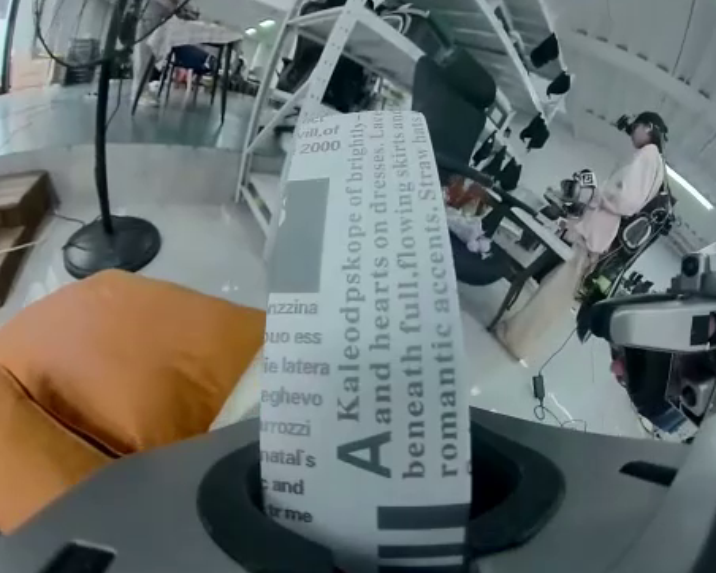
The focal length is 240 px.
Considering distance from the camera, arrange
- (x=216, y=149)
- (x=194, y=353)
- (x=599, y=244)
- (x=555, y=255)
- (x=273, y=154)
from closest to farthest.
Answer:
1. (x=194, y=353)
2. (x=599, y=244)
3. (x=555, y=255)
4. (x=216, y=149)
5. (x=273, y=154)

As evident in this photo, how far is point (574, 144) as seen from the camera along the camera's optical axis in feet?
10.616

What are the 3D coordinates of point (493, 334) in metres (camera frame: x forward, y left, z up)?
(1.331, -0.832, -0.304)

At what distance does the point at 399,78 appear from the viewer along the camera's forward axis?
1.229 metres

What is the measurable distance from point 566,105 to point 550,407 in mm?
4825

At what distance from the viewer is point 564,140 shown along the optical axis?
333.3cm

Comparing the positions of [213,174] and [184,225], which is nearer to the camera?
[184,225]

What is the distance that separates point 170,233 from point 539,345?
2.027m

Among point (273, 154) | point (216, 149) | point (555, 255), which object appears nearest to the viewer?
point (555, 255)

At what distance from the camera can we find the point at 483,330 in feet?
4.380

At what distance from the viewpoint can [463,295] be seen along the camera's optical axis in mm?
1574

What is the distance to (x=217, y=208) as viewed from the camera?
49.66 inches

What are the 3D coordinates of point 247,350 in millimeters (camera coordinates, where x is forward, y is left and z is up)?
(410, 199, -115)

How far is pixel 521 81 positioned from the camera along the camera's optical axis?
3.403 feet

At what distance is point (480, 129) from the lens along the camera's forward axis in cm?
96.2

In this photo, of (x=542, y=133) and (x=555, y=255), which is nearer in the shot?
(x=555, y=255)

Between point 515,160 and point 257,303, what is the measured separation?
6.995ft

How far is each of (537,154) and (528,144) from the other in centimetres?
365.1

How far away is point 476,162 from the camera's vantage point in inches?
53.61

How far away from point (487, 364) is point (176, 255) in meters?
1.543

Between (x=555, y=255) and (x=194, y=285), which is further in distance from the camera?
(x=555, y=255)

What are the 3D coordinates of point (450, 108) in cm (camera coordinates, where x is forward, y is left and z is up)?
(81.1, -37.3, 74.6)

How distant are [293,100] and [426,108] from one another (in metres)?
0.506
